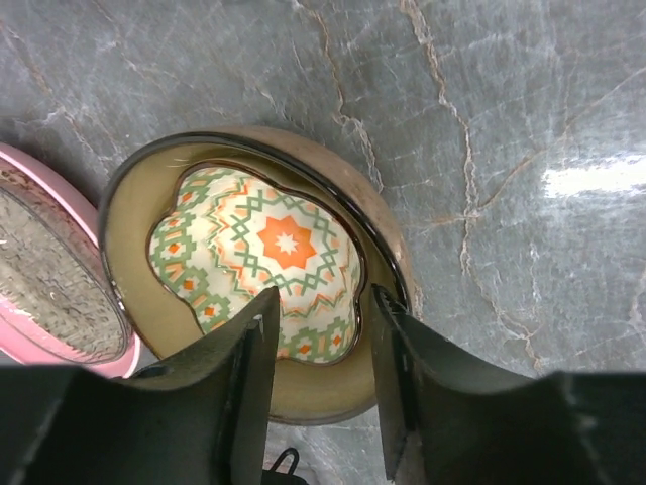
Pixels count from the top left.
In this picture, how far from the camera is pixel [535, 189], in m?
0.159 m
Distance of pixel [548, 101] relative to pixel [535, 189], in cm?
3.4 cm
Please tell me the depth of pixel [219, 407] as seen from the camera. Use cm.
6.5 cm
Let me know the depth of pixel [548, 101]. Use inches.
5.6 in
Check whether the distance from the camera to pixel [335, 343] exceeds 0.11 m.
yes
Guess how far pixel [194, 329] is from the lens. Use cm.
19.2 cm
